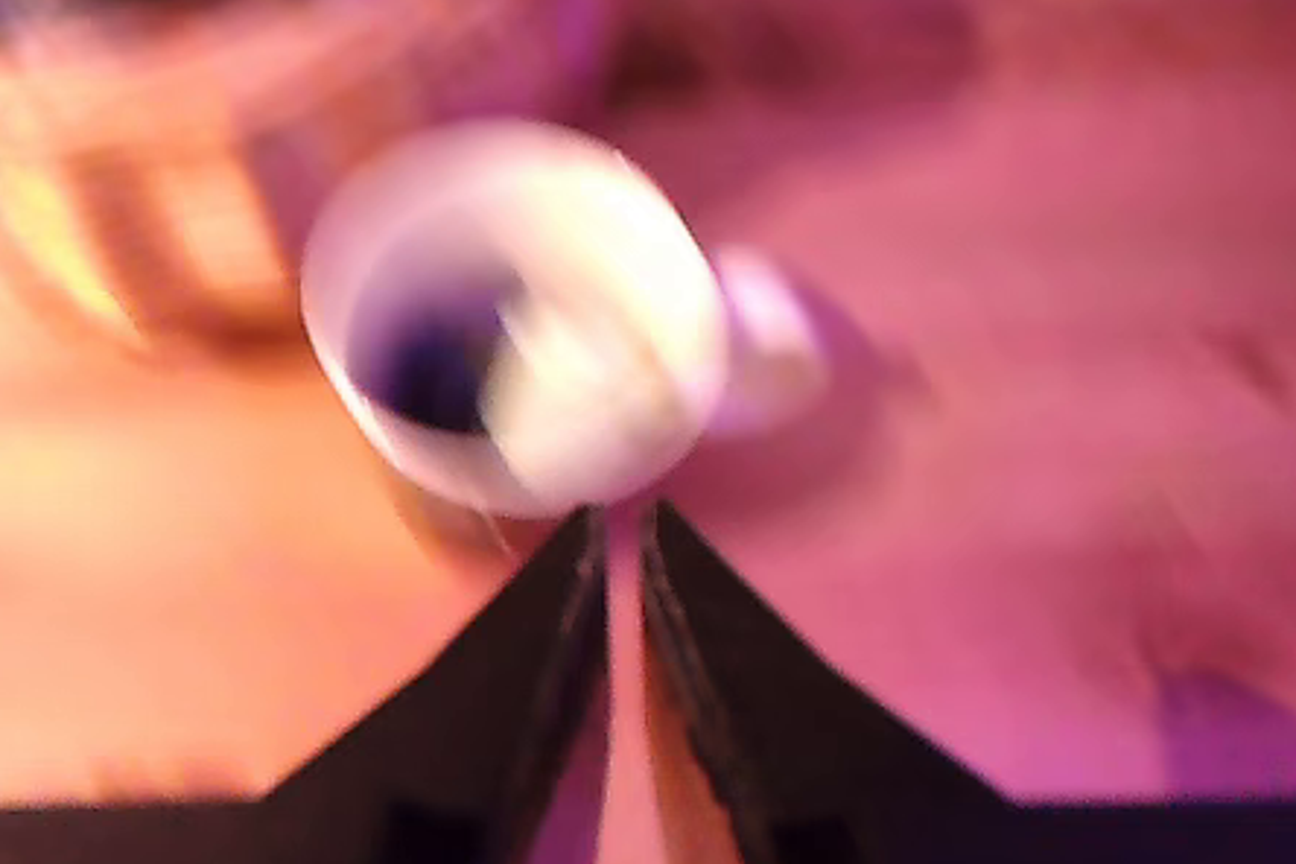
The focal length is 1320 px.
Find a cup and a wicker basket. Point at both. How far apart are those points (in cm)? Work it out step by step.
Cup: at (710, 351), depth ≈ 27.6 cm
Wicker basket: at (132, 191), depth ≈ 27.2 cm
Difference in the image plane ≈ 12.3 cm
Depth difference = 27.6 - 27.2 = 0.4 cm
Total distance = sqrt(difference in the image plane^2 + depth difference^2) = sqrt(12.3^2 + 0.4^2) = 12.3 cm
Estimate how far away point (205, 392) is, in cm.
35.0
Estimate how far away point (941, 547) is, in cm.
33.4
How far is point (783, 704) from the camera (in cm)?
9.0
